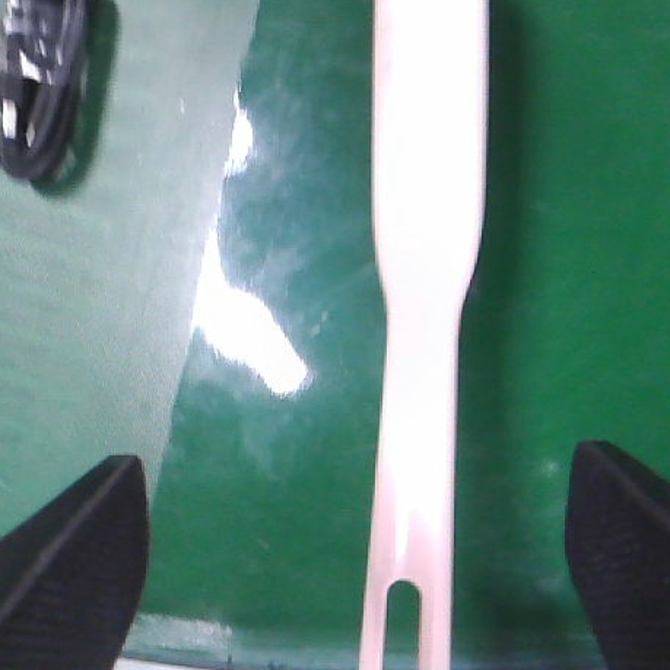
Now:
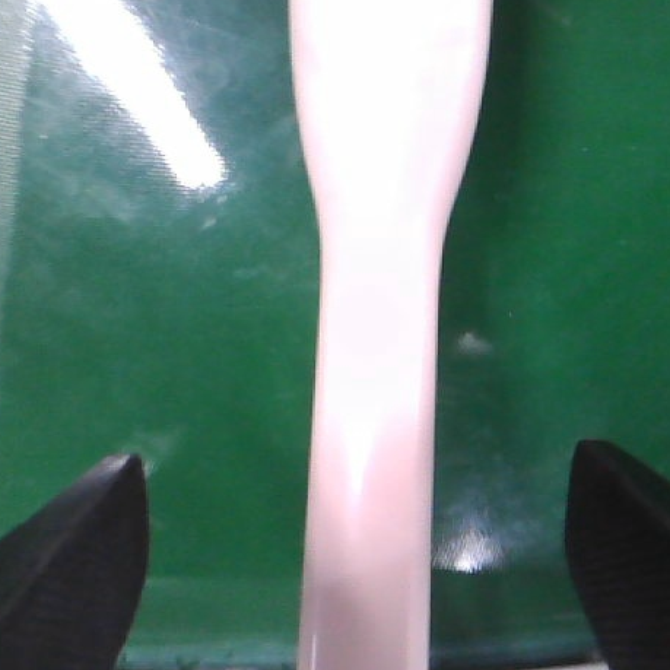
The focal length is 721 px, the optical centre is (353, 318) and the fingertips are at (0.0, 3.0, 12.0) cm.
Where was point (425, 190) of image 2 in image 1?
[448, 283]
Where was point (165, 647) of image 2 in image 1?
[261, 652]
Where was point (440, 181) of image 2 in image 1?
[459, 276]
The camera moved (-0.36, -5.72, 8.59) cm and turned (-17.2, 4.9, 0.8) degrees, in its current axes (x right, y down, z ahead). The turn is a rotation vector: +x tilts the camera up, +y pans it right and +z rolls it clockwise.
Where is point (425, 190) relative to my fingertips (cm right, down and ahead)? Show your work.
Match in image 1: (448, 283)
Lens distortion: small
Without the rotation = (448, 283) rotated by (17.2, -4.9, -0.8) degrees = (387, 56)
Disparity in y = 56 − 190 = -134 px
Pixels from centre = 56 − 318 = -262 px
Depth = (focal length × move down − pixels from centre × move ahead) / disparity = (721 × (-5.72) − (-262) × 8.59) / (-134) = (-4124.12 − (-2250.58)) / (-134) = -1873.54 / (-134) = 14.0 cm
Right of the camera = (x − centre x) × depth / focal length = (425 − 353) × 14.0 / 721 = 1.4 cm
Down from the camera = (y − centre y) × depth / focal length = (190 − 318) × 14.0 / 721 = -2.5 cm
Offset = (right, down, depth) − fingertips = (1.4, -2.5, 14.0) − (0.0, 3.0, 12.0) = (1.4, -5.5, 2.0) cm
Between the fingers? no
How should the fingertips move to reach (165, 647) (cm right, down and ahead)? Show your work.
Match in image 1: (261, 652)
Lens distortion: small
Without the rotation = (261, 652) rotated by (17.2, -4.9, -0.8) degrees = (211, 419)
Disparity in y = 419 − 647 = -228 px
Pixels from centre = 419 − 318 = 101 px
Depth = (focal length × move down − pixels from centre × move ahead) / disparity = (721 × (-5.72) − 101 × 8.59) / (-228) = (-4124.12 − 867.59) / (-228) = -4991.71 / (-228) = 21.9 cm
Right of the camera = (x − centre x) × depth / focal length = (165 − 353) × 21.9 / 721 = -5.7 cm
Down from the camera = (y − centre y) × depth / focal length = (647 − 318) × 21.9 / 721 = 10.0 cm
Offset = (right, down, depth) − fingertips = (-5.7, 10.0, 21.9) − (0.0, 3.0, 12.0) = (-5.7, 7.0, 9.9) cm
Between the fingers? no
